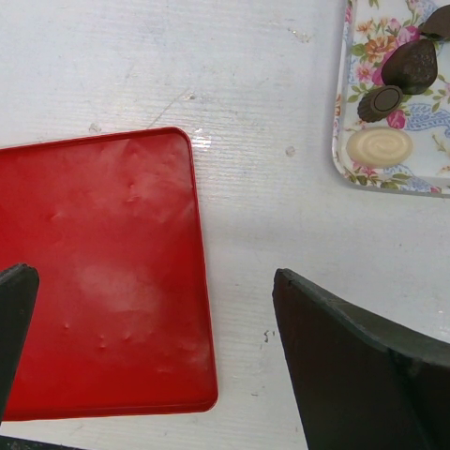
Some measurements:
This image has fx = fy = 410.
- Where would you grab the red lid, its right or left side, to pull it out toward the nearest side edge of the image?
- Left.
- If the camera image were accidentally flipped horizontally once, which side of the gripper would the red lid be on, left or right?
- Right.
